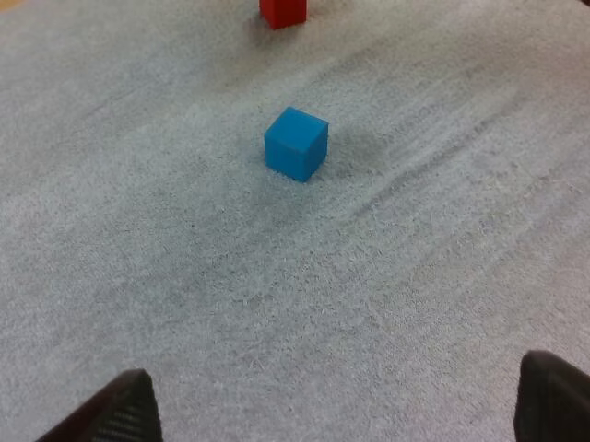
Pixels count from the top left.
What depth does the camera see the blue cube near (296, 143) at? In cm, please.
44.9 centimetres
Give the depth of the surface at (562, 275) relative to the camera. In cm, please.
43.2 centimetres
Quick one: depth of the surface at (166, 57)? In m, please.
0.567 metres
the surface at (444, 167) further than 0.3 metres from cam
Yes
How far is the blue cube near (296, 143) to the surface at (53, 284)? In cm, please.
21.2 centimetres
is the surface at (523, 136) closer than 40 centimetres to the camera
No
